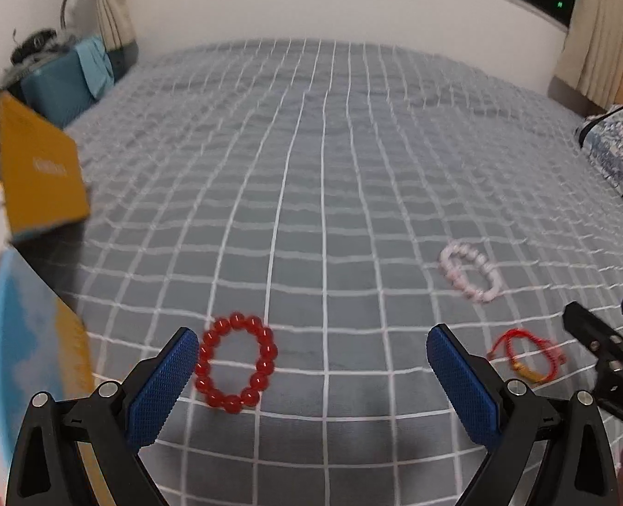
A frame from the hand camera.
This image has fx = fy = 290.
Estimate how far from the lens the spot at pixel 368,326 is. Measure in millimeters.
Its depth is about 226 mm.
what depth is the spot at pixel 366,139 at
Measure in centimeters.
Close to 46.6 cm.
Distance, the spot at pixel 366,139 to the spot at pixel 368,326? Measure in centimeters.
Around 35.7 cm.
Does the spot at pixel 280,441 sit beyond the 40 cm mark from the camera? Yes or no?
No.
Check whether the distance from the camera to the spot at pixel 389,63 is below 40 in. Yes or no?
Yes.
